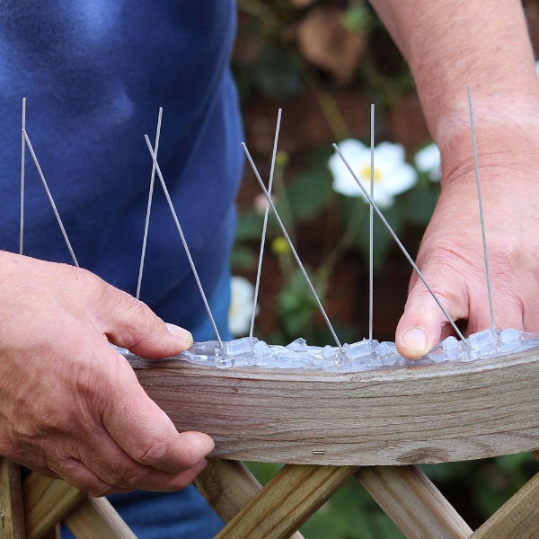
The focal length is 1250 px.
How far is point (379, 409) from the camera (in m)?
0.485
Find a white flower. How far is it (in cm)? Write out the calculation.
Position in the image: (384, 171)
Edges: (328, 163), (416, 178)
Apparent size = √((416 - 328)² + (178 - 163)²) = 89 px
True size ≈ 7.0 cm
Distance = focal length × true size / apparent size = 1250 × 7.0 / 89 = 98.3 cm
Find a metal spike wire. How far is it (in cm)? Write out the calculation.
Position in the image: (481, 208)
Edges: (468, 86), (493, 329)
Apparent size = √((493 - 468)² + (329 - 86)²) = 244 px
True size ≈ 9.5 cm
Distance = focal length × true size / apparent size = 1250 × 9.5 / 244 = 48.7 cm
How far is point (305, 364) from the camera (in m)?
0.498
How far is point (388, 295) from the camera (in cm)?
120.0
